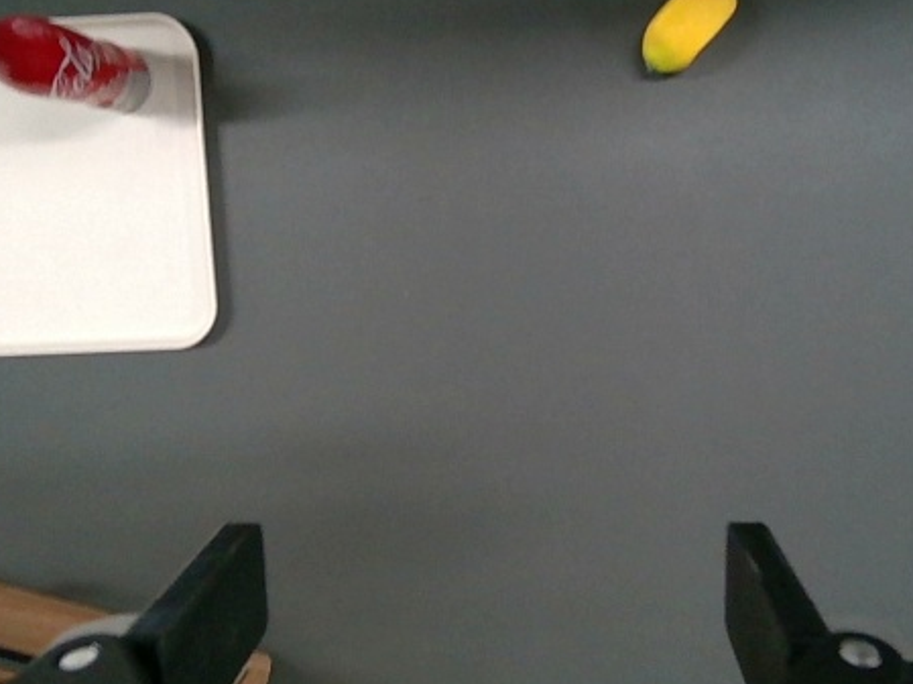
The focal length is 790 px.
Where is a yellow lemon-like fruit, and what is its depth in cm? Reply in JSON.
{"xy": [686, 23], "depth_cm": 57.2}
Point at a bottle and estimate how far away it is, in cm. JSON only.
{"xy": [41, 58], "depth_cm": 50.4}
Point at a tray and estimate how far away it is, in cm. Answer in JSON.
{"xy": [45, 224], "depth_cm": 63.7}
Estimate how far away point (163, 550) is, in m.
0.66
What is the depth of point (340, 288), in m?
0.64
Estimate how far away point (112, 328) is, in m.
0.64
